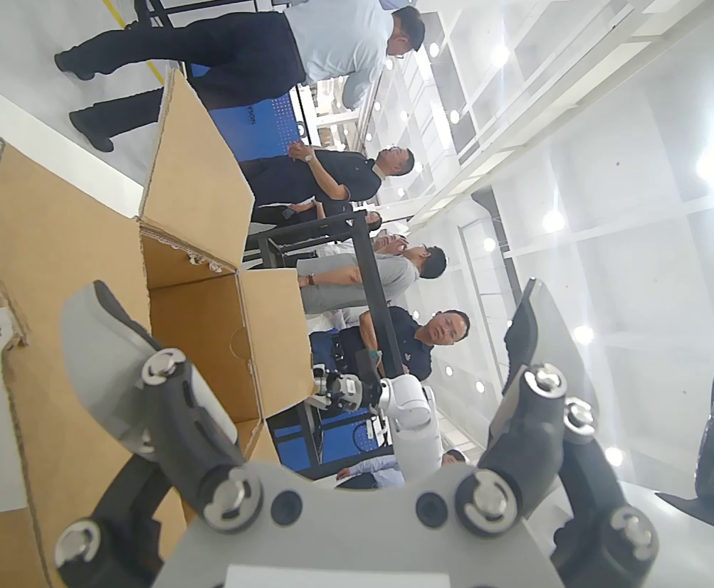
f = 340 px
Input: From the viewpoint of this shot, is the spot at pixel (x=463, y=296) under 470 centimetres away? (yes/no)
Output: no
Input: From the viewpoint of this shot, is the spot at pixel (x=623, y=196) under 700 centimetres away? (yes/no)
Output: yes
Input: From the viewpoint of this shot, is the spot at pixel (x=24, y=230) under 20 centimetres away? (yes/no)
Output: yes
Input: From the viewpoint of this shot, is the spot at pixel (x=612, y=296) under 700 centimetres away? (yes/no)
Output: yes
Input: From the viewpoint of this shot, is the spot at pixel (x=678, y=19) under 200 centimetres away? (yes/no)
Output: no
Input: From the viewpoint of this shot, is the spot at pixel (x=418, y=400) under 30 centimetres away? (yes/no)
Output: no
